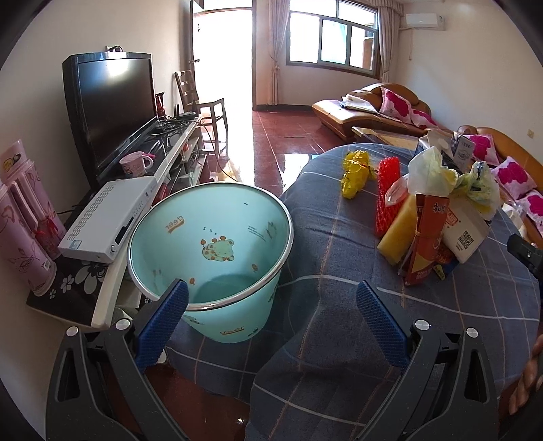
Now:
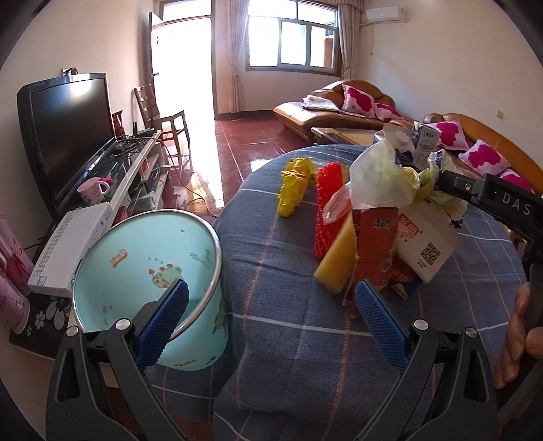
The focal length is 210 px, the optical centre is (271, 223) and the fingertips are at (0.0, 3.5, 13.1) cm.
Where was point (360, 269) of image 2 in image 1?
[419, 242]
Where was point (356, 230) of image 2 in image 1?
[417, 211]
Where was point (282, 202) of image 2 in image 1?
[347, 186]
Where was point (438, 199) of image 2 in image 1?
[474, 198]
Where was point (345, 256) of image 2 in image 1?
[405, 233]
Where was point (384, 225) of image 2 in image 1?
[439, 210]
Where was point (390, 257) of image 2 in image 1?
[440, 237]
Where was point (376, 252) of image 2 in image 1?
[432, 231]
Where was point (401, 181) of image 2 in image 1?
[443, 179]
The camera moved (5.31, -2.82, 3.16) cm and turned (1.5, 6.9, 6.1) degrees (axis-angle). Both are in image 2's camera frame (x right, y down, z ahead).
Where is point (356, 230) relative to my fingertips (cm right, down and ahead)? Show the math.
In image 1: (417, 211)
Lens distortion: too large to triangulate
Depth by eye ≈ 15.0 cm
Right of the camera ≈ 6.4 cm
Down from the camera ≈ 0.6 cm
From the fingertips = (right, down, depth) − fingertips = (6.4, 0.6, 15.0) − (0.0, 3.5, 13.1) = (6.4, -2.9, 1.9) cm
If I closed now, would that point be between the fingertips? no
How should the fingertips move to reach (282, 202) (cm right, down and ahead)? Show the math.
In image 1: (347, 186)
Lens distortion: too large to triangulate
Depth by eye ≈ 26.6 cm
Right of the camera = (x − centre x) × depth ÷ focal length = (282 − 271) × 26.6 ÷ 210 = 1.4 cm
Down from the camera = (y − centre y) × depth ÷ focal length = (202 − 223) × 26.6 ÷ 210 = -2.7 cm
From the fingertips = (right, down, depth) − fingertips = (1.4, -2.7, 26.6) − (0.0, 3.5, 13.1) = (1.4, -6.2, 13.5) cm
If I closed now, would that point be between the fingertips? no
